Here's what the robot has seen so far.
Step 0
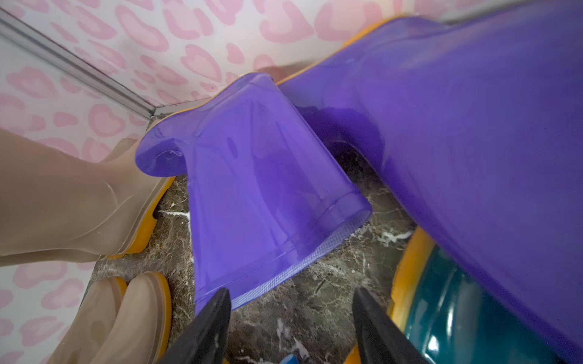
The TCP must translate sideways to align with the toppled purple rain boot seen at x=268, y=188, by 1.8 cm to the left.
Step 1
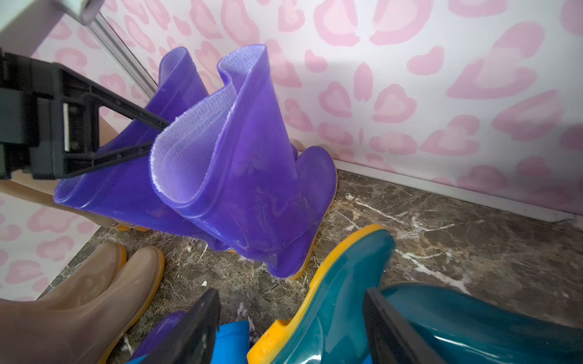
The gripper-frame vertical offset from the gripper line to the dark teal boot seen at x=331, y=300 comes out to 13.0 cm down.
